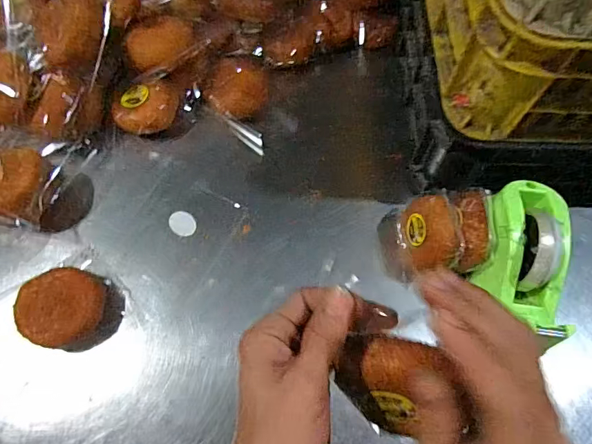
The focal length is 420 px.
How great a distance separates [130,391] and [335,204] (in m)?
0.344

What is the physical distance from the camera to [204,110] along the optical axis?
0.605 metres

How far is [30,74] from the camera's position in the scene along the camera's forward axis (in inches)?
20.39

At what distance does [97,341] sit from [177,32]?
0.412m

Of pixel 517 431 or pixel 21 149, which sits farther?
pixel 21 149

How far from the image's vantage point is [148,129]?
58.0 centimetres

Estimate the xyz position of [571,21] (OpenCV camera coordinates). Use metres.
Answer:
(0.210, -0.152, 0.326)

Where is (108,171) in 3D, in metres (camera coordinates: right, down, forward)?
(-0.255, -0.068, 0.568)

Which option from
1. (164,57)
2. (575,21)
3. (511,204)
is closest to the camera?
(575,21)

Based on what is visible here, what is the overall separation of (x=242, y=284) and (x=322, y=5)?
0.448 m

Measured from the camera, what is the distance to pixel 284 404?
0.209 meters

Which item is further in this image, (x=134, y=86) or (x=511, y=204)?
(x=134, y=86)

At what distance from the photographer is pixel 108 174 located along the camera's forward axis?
568mm

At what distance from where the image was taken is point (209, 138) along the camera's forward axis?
601mm

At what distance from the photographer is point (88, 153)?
55.9cm

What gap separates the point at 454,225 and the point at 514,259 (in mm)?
70

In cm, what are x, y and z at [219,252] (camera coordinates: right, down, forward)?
(-9.8, 4.0, 53.1)

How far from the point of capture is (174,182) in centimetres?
57.7

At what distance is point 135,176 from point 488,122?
0.443 m

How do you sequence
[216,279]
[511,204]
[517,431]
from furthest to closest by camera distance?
[216,279], [511,204], [517,431]

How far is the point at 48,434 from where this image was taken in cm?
45.4

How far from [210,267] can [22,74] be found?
1.073 ft

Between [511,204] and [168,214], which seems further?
[168,214]
